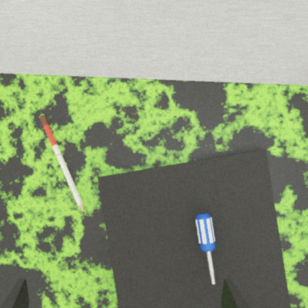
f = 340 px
Projected onto the approach axis, the distance from the fingertips to the screwdriver near (206,239) comes to 22.2 centimeters.
The gripper's remaining advance to be level with the pencil near (62,162) is 31.0 centimeters.
With respect to the fingers, the screwdriver near (206,239) is located on the right.
The lateral shift required before the jaws line up with the pencil near (62,162) is 8.2 centimeters left.
